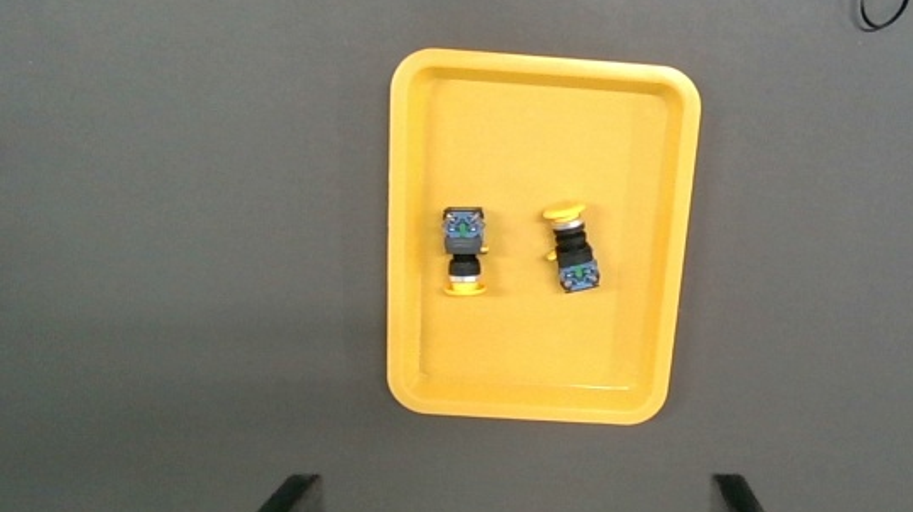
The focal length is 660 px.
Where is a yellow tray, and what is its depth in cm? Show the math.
Pixel: (515, 136)
Endpoints: (523, 418), (549, 58)
Size in pixels = sqrt((549 - 523)^2 + (418 - 58)^2) = 361 px
Actual size: about 33.4 cm
Depth = focal length * actual size / size in pixels = 660 * 33.4 / 361 = 61.1 cm
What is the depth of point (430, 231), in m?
0.614
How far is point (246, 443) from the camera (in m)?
0.668
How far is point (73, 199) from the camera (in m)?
0.606
